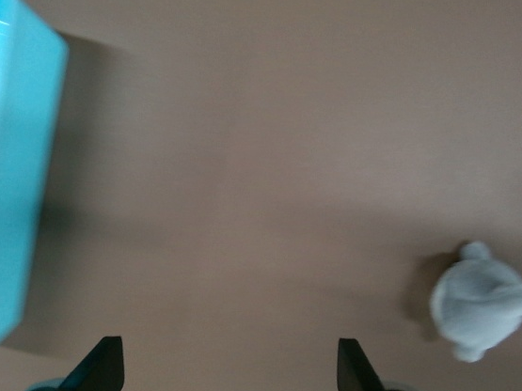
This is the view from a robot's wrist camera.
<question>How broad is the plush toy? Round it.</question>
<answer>~0.10 m.</answer>
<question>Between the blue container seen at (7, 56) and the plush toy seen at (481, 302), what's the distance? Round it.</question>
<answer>~0.46 m.</answer>
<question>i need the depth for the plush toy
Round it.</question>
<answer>~0.37 m.</answer>
